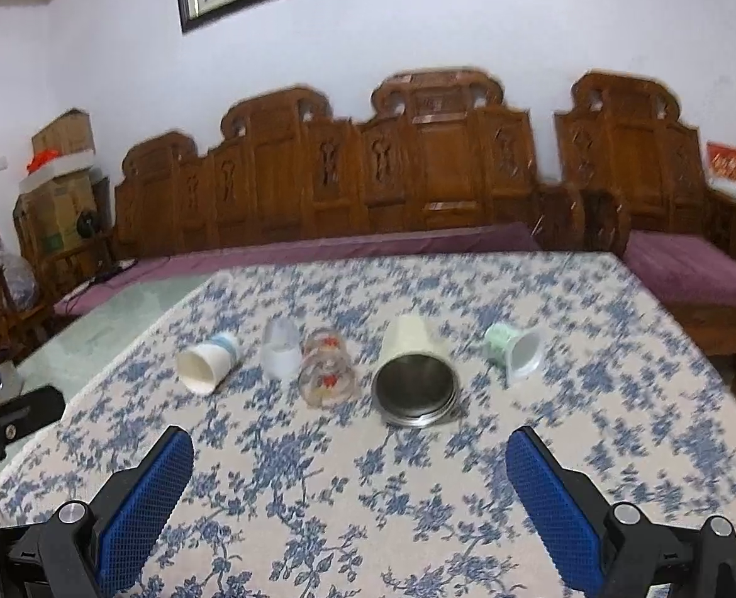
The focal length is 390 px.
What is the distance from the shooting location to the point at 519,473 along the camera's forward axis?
0.103m

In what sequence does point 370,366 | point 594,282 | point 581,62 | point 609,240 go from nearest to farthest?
point 370,366 → point 594,282 → point 609,240 → point 581,62

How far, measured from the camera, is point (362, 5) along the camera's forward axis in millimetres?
1278

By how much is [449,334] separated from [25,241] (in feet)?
7.268

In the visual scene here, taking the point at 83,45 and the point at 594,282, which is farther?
the point at 83,45

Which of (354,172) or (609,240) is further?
(354,172)

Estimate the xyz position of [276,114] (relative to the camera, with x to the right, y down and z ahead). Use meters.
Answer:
(-0.385, -0.802, 1.513)

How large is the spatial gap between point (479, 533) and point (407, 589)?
0.248 ft

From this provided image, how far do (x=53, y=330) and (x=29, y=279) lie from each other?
0.984 ft

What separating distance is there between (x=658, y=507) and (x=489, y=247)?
105.8 cm

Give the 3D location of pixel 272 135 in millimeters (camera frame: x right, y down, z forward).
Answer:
(-408, -718, 1546)

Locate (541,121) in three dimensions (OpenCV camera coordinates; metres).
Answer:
(0.695, -0.714, 1.319)

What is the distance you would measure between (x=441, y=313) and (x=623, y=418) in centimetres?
33.8

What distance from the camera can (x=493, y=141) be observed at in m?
1.348

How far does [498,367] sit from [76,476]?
0.560 metres

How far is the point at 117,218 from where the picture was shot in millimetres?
1851

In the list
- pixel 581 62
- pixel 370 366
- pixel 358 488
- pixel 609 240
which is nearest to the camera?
pixel 358 488

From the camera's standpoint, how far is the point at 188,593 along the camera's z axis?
0.223 m

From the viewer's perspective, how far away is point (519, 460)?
104mm

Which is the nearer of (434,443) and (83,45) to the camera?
(434,443)

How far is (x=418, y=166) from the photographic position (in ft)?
4.728

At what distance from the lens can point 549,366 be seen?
452 millimetres

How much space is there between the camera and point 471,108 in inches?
52.79
